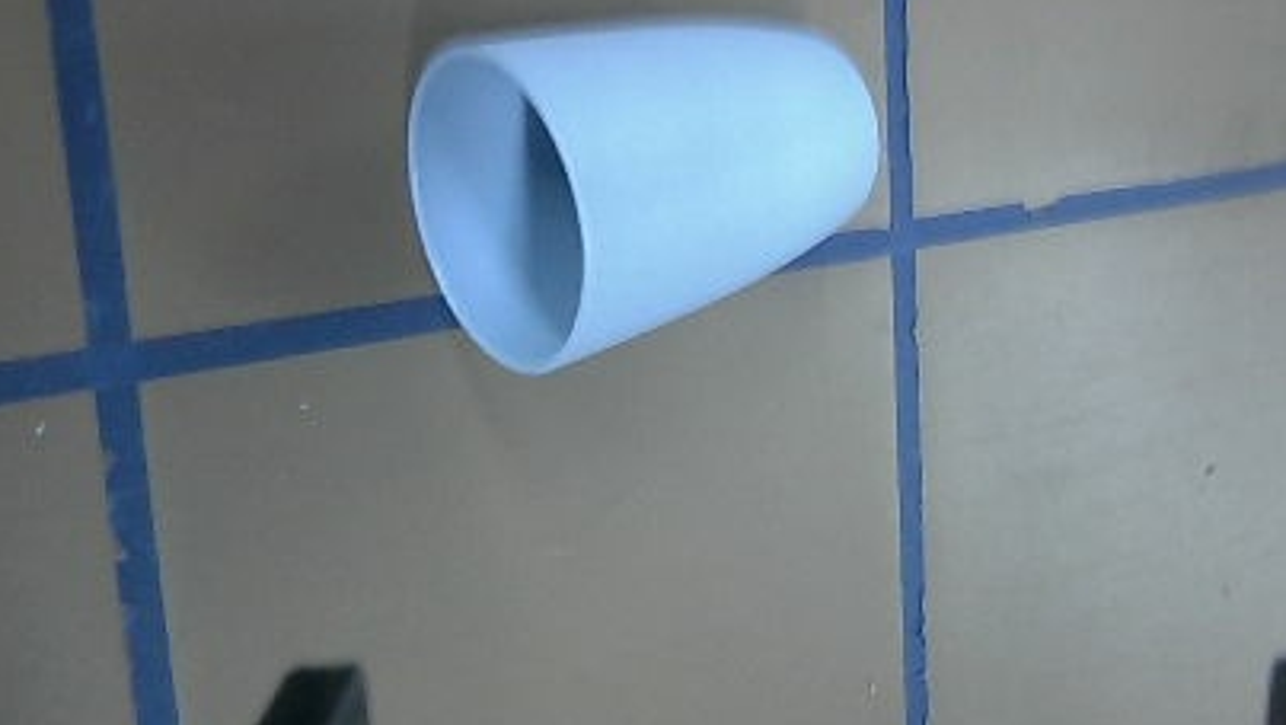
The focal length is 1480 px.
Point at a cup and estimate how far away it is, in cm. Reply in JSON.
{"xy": [614, 174], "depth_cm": 34.0}
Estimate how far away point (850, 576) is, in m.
0.478
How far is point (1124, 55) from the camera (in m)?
0.530
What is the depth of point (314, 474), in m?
0.374
